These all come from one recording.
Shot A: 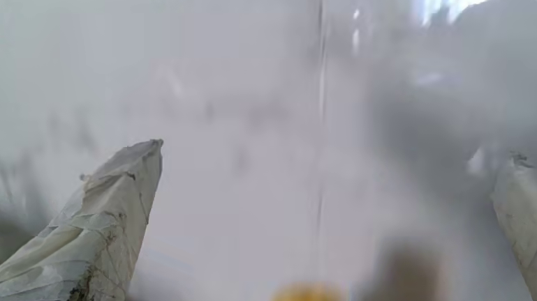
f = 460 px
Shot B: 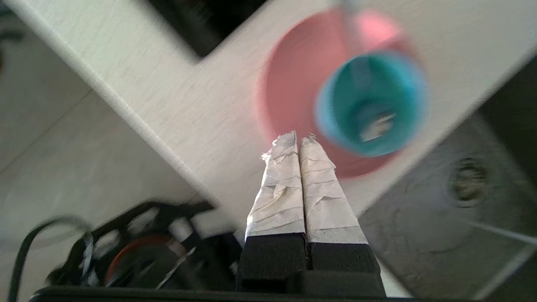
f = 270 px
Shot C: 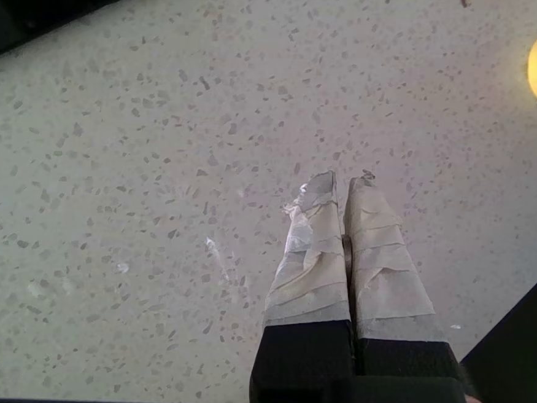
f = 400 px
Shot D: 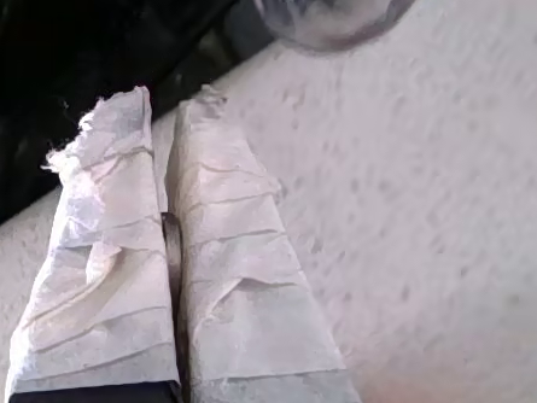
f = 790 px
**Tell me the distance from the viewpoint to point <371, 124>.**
298 millimetres

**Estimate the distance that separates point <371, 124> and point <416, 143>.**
19 millimetres

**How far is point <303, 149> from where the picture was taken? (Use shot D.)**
288 millimetres

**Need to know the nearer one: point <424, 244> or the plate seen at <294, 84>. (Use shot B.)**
the plate seen at <294, 84>

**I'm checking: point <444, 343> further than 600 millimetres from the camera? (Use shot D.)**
nope

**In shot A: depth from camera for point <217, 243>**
294 millimetres

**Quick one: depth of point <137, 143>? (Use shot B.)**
1101 millimetres

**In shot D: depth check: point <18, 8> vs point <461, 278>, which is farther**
point <461, 278>

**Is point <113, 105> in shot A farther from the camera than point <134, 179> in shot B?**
nope

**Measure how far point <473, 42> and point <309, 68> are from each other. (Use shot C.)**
118 millimetres

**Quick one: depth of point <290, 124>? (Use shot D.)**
285 millimetres

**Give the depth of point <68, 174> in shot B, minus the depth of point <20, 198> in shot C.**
865 millimetres

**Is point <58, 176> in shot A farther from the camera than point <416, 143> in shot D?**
yep

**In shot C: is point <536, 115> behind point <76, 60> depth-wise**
yep

